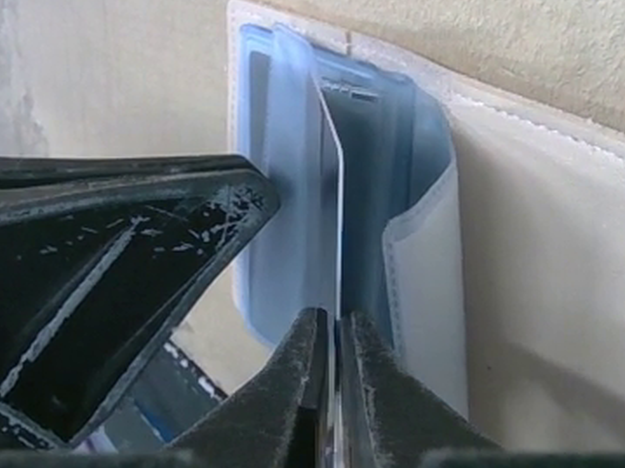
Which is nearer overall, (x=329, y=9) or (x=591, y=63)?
(x=591, y=63)

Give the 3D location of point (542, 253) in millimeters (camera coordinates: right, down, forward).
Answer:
(44, 4, 144)

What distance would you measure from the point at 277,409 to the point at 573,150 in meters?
0.07

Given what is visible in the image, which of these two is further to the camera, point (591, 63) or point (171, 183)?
point (171, 183)

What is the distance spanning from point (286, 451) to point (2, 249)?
11.3 cm

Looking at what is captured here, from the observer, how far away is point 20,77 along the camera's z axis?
47.1 cm

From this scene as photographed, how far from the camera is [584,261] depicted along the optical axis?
5.34 inches

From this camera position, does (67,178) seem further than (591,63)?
Yes

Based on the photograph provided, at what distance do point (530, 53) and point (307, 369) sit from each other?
0.07 metres

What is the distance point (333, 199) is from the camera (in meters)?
0.17

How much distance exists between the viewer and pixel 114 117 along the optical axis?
0.34m

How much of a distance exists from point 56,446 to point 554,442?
113mm

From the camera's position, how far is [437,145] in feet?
0.51

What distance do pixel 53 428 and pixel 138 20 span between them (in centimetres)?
16.6

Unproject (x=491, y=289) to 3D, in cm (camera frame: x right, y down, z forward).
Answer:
(3.8, 1.2, 15.8)

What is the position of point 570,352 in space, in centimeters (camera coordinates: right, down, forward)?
(5.0, 2.3, 14.4)

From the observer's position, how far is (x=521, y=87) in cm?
14.0

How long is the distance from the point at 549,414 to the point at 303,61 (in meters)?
0.10

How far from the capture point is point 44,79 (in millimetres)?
419

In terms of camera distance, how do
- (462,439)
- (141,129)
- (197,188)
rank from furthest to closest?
(141,129) > (197,188) > (462,439)

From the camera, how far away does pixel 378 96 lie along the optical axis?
163 millimetres

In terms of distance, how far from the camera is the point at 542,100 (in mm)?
137

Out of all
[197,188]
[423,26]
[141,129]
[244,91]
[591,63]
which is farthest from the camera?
[141,129]
